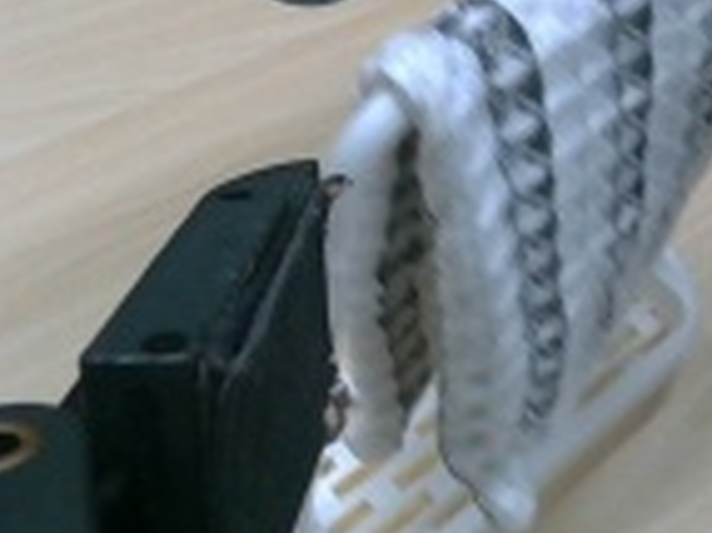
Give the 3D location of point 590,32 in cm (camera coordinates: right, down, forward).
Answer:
(4.2, -4.2, 18.8)

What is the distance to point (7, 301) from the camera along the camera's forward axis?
37.2 centimetres

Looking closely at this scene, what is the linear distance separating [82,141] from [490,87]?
26.7 cm

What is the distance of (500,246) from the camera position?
0.192 m

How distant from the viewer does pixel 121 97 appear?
42.9 centimetres

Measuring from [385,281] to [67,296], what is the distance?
7.84 inches

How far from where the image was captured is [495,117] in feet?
0.588

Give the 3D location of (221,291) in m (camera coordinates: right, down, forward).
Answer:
(-0.009, 0.002, 0.079)

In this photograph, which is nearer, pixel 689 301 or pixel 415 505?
pixel 415 505

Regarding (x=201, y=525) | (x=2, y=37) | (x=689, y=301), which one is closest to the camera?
(x=201, y=525)

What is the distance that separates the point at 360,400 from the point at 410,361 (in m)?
0.015

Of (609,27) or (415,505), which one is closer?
(609,27)

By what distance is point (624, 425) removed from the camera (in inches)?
14.12

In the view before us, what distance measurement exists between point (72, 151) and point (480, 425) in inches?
9.55

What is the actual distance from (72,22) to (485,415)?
302 mm

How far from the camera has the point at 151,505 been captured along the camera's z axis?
0.075m

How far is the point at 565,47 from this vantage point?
0.186m

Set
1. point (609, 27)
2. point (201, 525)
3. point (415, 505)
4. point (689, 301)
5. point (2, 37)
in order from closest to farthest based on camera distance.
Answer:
point (201, 525) → point (609, 27) → point (415, 505) → point (689, 301) → point (2, 37)

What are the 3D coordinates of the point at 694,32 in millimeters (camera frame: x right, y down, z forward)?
(70, -48, 213)

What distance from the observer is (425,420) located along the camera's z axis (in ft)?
1.121

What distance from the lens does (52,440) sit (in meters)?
0.072

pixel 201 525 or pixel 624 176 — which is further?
pixel 624 176
